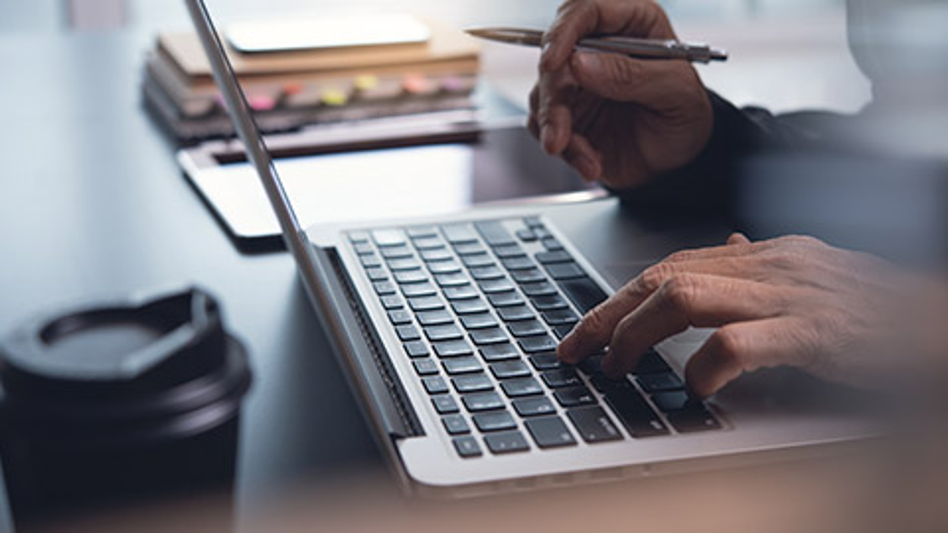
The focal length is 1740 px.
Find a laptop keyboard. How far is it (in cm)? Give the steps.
Pixel: (510, 340)
Opposite edges: (348, 233), (719, 427)
Size in pixels = √((719 - 348)² + (427 - 233)²) = 419 px
True size ≈ 18.5 cm
Depth = focal length × true size / size in pixels = 1740 × 18.5 / 419 = 76.8 cm
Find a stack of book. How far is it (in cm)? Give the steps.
Pixel: (309, 83)
Opposite edges: (143, 91), (474, 72)
Size in pixels = √((474 - 143)² + (91 - 72)²) = 332 px
True size ≈ 21.8 cm
Depth = focal length × true size / size in pixels = 1740 × 21.8 / 332 = 114.3 cm
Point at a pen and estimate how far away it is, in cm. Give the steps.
Pixel: (613, 44)
Opposite edges: (469, 32), (725, 56)
Size in pixels = √((725 - 469)² + (56 - 32)²) = 257 px
True size ≈ 14.0 cm
Depth = focal length × true size / size in pixels = 1740 × 14.0 / 257 = 94.8 cm
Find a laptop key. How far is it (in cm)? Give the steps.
Pixel: (634, 411)
Opposite edges: (607, 389), (666, 433)
Size in pixels = √((666 - 607)² + (433 - 389)²) = 74 px
True size ≈ 3.0 cm
Depth = focal length × true size / size in pixels = 1740 × 3.0 / 74 = 70.5 cm
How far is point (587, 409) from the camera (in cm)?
70.6
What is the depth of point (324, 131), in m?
1.111
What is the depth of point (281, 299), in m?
0.843
